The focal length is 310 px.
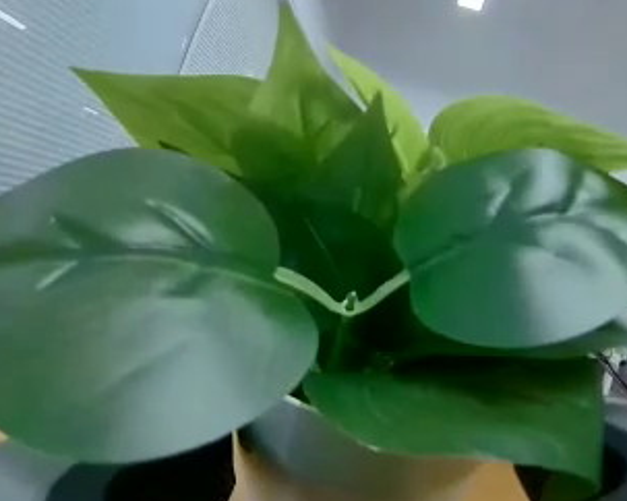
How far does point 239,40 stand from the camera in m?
1.499

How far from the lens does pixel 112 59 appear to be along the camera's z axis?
0.861 metres

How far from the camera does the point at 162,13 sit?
974 millimetres

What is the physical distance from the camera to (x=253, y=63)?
1709 mm

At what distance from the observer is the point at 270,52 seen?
186.1 cm
